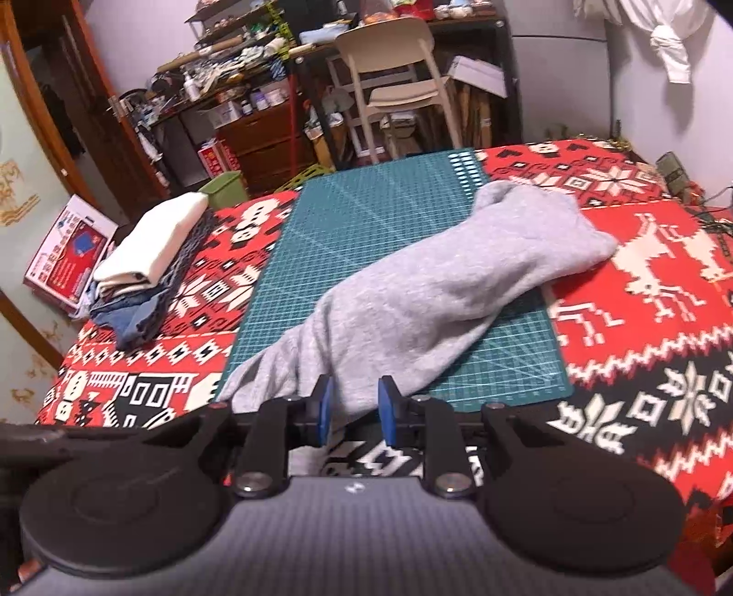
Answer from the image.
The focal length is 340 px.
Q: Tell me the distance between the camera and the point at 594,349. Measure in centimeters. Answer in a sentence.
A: Relative to the camera, the point at 594,349 sits at a depth of 22 cm.
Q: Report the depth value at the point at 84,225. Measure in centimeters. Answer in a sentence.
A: The camera is separated from the point at 84,225 by 131 cm.
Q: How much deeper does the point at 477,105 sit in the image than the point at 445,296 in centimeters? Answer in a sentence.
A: The distance from the camera to the point at 477,105 exceeds that to the point at 445,296 by 116 cm.
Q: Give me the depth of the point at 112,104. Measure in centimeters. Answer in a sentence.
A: The scene depth at the point at 112,104 is 143 cm.
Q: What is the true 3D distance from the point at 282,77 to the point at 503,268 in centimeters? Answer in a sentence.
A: The distance of the point at 282,77 from the point at 503,268 is about 171 cm.
